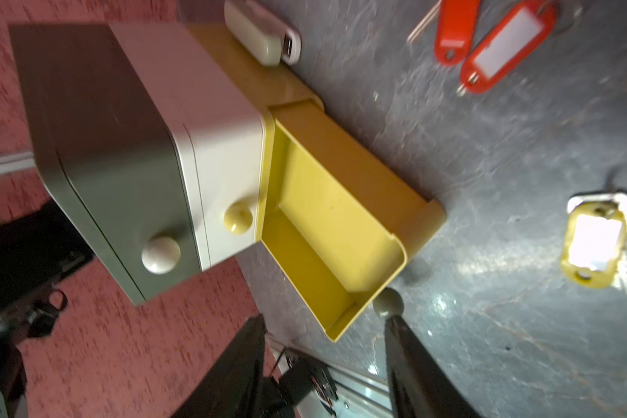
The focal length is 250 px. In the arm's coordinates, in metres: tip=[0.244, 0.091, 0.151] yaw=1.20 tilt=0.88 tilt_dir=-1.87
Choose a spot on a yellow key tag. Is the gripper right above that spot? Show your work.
Yellow key tag: pixel (593, 245)
Going straight down, the gripper lands at: (483, 197)
Error right in the picture ≈ 0.056 m
Error up in the picture ≈ -0.001 m
Picture right, in the arm's axes = (cos(yaw), sin(yaw)) = (cos(1.20), sin(1.20)) = (0.362, 0.932)
Picture up, in the arm's axes = (-sin(yaw), cos(yaw)) = (-0.932, 0.362)
Move = error right × picture right + error up × picture up = 0.056 × (0.362, 0.932) + (-0.001) × (-0.932, 0.362) = (0.021, 0.052) m
New position = tip + move = (0.244, 0.091) + (0.021, 0.052) = (0.265, 0.143) m
Distance to move = √(0.021² + 0.052²) = 0.056 m
Lined up (within 0.02 m)? 0.056 ≥ 0.02, so no
